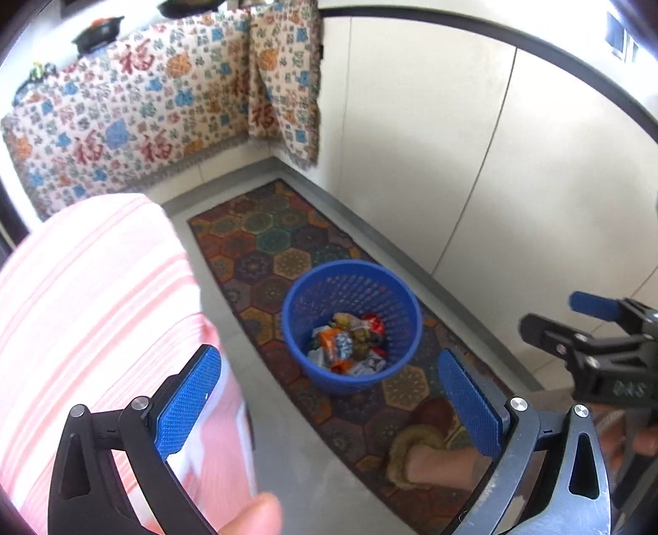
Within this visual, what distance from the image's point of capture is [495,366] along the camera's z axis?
583mm

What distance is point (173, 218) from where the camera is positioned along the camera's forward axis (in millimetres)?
986

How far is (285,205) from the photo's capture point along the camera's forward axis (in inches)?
41.01

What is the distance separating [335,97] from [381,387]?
0.791 m

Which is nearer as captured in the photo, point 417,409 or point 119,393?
point 119,393

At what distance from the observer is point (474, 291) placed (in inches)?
22.58

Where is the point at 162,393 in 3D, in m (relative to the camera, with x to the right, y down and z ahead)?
(-0.055, 0.041, 0.066)

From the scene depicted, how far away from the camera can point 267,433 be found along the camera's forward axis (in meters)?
0.497

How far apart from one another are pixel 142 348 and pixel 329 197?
2.845ft

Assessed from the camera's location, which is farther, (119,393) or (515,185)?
(515,185)

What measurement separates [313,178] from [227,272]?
46.8 cm

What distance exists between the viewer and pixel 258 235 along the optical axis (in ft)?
3.031

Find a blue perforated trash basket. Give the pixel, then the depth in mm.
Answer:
(396,290), 489 mm

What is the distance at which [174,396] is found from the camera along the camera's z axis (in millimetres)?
66

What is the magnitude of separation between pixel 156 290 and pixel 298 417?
1.495 feet

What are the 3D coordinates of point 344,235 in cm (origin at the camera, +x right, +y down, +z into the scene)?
(5.5, -11.6, 92.8)

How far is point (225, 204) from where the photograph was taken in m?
1.051

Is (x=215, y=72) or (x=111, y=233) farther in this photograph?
(x=215, y=72)
